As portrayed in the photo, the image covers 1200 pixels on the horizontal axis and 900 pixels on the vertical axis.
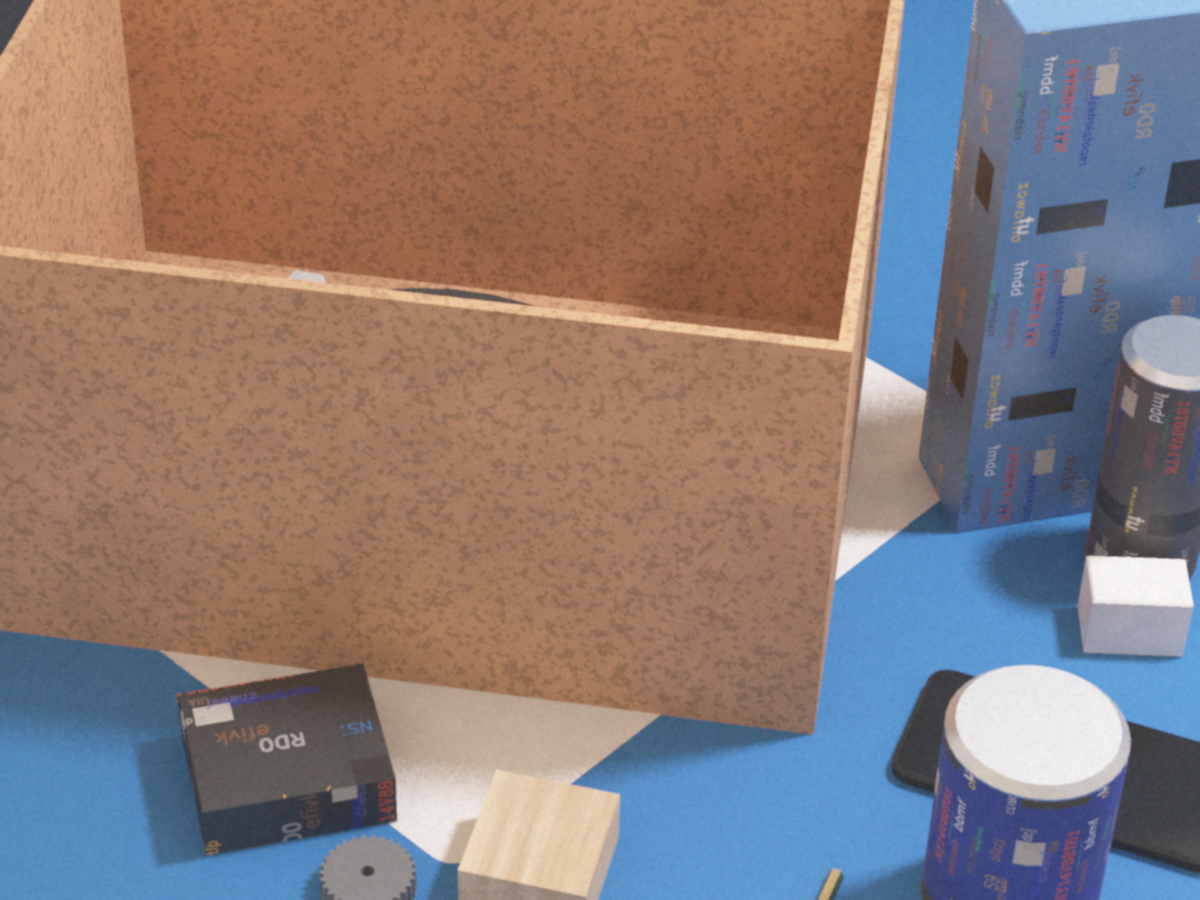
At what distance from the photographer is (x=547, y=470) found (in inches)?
46.90

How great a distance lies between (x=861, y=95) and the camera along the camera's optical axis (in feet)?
4.573

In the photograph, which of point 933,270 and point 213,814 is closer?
point 213,814

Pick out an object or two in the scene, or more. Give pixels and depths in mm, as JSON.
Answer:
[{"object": "block", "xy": [539, 841], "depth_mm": 1179}]

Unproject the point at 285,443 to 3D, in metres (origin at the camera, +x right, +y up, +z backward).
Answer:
(-0.135, 0.003, -1.205)

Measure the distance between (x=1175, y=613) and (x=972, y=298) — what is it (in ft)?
0.564

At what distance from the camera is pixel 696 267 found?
1.478 m

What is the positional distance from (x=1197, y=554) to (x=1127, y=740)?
0.238 m

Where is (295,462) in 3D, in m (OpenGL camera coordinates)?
(-0.131, -0.005, -1.211)

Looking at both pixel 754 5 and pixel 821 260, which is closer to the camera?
pixel 754 5

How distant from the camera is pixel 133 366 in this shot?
46.86 inches

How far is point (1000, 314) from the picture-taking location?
50.67 inches

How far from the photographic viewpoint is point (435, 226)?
1488mm

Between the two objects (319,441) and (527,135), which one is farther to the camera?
(527,135)

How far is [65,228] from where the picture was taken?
138.2 cm

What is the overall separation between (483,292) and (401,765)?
344 millimetres

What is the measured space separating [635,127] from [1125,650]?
0.362 meters

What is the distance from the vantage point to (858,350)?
1.248m
